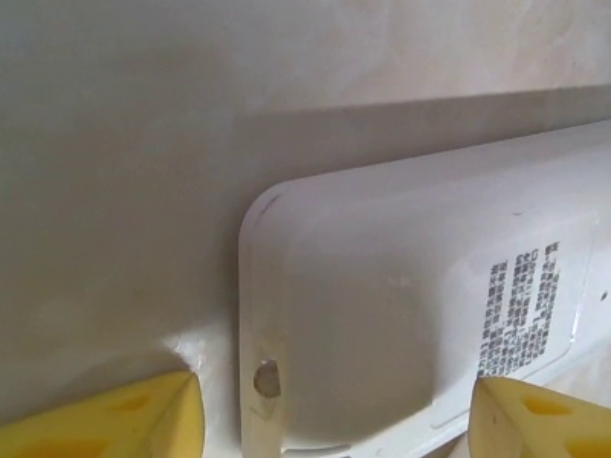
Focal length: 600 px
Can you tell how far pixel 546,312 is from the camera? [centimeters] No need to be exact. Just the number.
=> 11
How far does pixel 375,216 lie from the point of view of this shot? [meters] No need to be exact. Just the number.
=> 0.08
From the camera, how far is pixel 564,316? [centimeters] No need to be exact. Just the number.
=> 12
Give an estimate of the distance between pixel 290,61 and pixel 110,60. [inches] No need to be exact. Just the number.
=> 1
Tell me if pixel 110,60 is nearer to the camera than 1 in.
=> No.
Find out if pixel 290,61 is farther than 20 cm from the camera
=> No.
